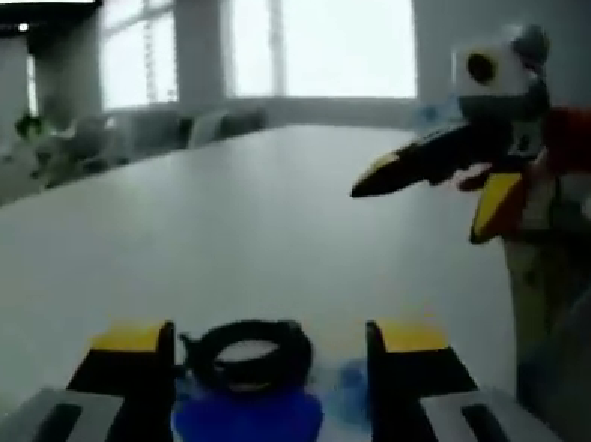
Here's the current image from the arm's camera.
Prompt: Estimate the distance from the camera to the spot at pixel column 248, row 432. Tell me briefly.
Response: 0.19 m, roughly.

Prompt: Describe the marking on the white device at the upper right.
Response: yellow patch with a dark round centre

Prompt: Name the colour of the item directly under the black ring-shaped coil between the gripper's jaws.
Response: blue

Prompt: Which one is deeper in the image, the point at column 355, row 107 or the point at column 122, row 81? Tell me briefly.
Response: The point at column 122, row 81.

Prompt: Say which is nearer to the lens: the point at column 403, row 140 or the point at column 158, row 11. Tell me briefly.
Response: Should be the point at column 403, row 140.

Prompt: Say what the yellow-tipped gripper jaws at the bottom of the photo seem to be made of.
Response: plastic

